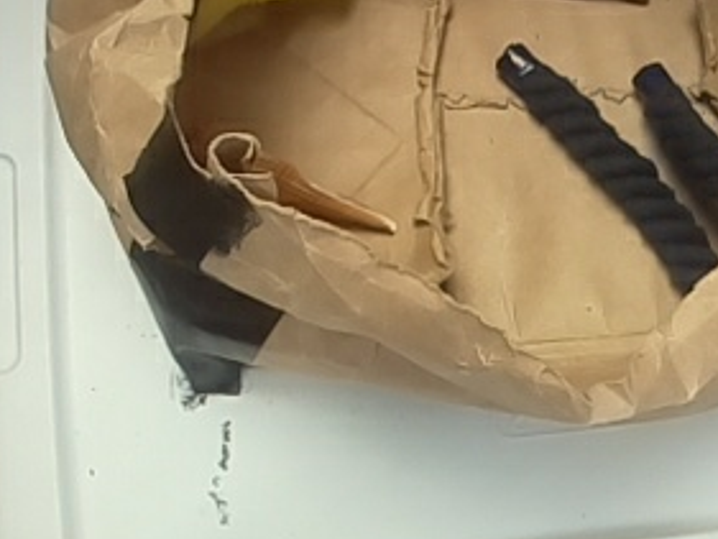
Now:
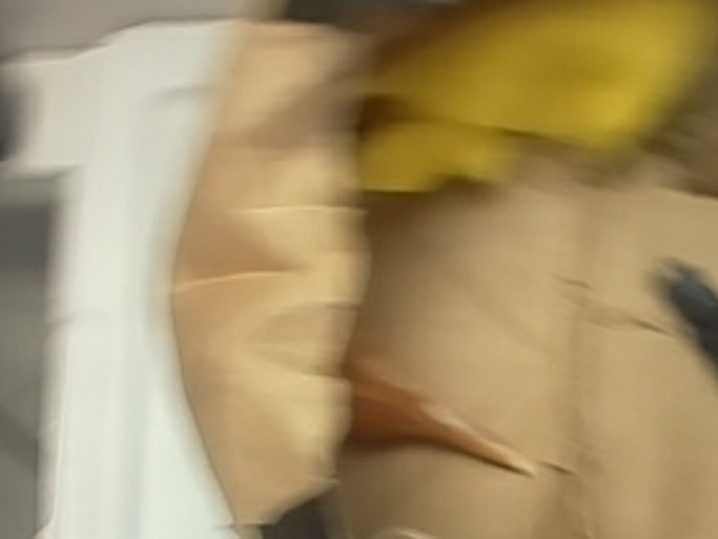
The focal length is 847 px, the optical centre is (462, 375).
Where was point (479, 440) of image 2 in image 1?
[346, 205]
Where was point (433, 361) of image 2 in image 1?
[309, 151]
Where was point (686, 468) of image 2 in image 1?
[536, 219]
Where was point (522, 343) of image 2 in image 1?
[385, 128]
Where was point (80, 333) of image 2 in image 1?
[1, 170]
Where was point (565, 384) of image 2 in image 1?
[426, 158]
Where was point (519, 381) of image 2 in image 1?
[386, 160]
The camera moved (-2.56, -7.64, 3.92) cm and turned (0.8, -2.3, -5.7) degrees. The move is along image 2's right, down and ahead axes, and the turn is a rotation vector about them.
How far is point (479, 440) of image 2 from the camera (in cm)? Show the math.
In image 1: (346, 205)
Lens distortion: small
Corrected for the turn = (346, 205) rotated by (-0.8, 2.3, 5.7) degrees = (397, 209)
Parallax in y = 209 - 440 = -231 px
Pixels from centre = 209 - 375 = -166 px
Depth = (focal length · move down - pixels from centre · move ahead) / parallax = (847 · (-7.64) - (-166) · 3.92) / (-231) = (-6471.08 - (-650.72)) / (-231) = -5820.36 / (-231) = 25.2 cm
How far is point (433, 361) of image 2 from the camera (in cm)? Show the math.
In image 1: (309, 151)
Lens distortion: small
Corrected for the turn = (309, 151) rotated by (-0.8, 2.3, 5.7) degrees = (366, 153)
Parallax in y = 153 - 361 = -208 px
Pixels from centre = 153 - 375 = -222 px
Depth = (focal length · move down - pixels from centre · move ahead) / parallax = (847 · (-7.64) - (-222) · 3.92) / (-208) = (-6471.08 - (-870.24)) / (-208) = -5600.84 / (-208) = 26.9 cm
